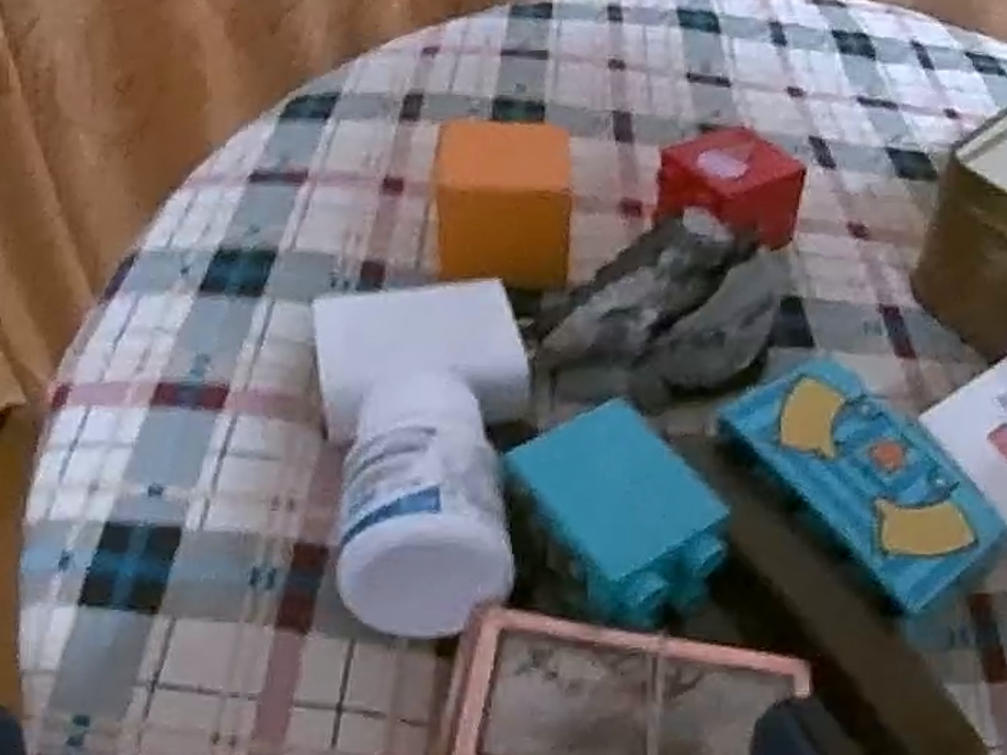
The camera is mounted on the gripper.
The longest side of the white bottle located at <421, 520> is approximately 61mm.
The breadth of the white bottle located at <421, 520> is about 33mm.
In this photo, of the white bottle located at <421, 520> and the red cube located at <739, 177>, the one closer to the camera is the white bottle.
